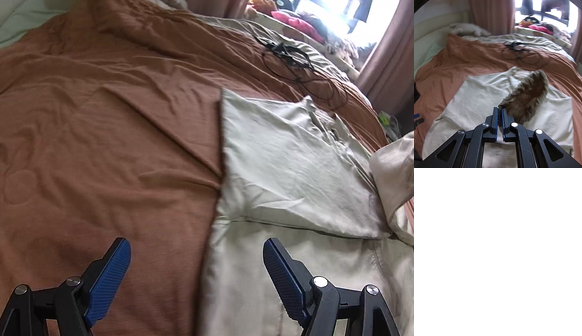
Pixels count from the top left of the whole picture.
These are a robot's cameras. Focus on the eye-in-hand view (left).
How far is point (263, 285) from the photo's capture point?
176 mm

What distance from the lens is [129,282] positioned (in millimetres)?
150

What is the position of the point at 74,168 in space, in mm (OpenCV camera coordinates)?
(-159, -2, 209)

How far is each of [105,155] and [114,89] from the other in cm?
18.4

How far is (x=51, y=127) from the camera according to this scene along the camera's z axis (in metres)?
0.242

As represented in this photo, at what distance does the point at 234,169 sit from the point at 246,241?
0.317ft

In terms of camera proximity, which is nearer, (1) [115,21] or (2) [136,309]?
(2) [136,309]

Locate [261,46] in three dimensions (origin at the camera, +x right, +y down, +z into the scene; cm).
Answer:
(20.9, -46.1, 65.1)

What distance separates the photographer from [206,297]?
151 millimetres

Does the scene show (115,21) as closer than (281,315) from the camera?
No

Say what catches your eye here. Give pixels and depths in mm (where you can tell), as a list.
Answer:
- orange-brown bedspread [79, 141]: 241 mm
- raised sleeve [403, 164]
- large beige jacket [286, 167]: 319 mm

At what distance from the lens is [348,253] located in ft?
0.804

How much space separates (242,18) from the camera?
1.139m

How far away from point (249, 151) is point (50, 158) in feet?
0.947

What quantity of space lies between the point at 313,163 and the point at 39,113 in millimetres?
513

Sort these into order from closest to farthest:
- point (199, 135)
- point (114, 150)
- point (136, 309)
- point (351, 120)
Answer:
point (136, 309) → point (114, 150) → point (199, 135) → point (351, 120)

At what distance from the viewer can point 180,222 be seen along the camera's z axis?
20.9cm

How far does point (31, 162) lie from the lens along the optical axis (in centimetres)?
19.1
